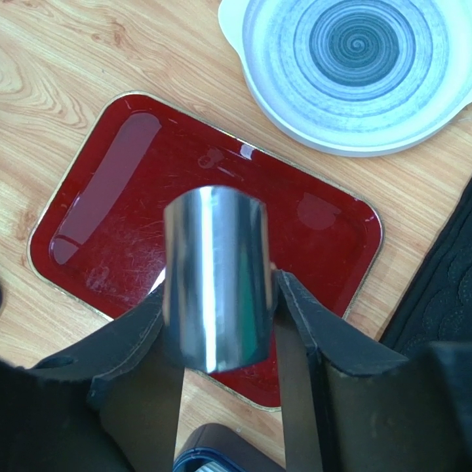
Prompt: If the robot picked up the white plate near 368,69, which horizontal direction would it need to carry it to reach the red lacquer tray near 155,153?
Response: left

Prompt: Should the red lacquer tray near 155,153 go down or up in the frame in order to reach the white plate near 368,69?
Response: up

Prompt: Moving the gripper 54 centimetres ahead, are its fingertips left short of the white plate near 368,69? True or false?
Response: false

